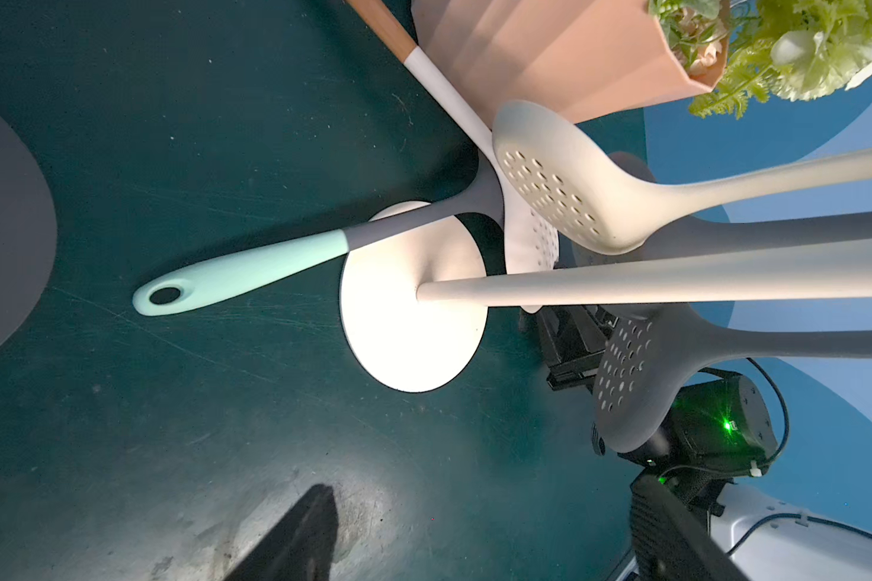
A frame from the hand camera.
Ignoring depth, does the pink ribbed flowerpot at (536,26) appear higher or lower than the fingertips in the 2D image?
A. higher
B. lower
A
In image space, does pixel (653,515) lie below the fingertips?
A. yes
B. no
A
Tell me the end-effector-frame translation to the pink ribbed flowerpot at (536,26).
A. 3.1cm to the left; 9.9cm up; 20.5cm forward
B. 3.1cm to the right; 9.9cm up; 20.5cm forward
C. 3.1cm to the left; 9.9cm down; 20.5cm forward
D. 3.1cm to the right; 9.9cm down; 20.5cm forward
B
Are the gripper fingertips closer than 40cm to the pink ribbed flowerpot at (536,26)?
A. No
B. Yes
B
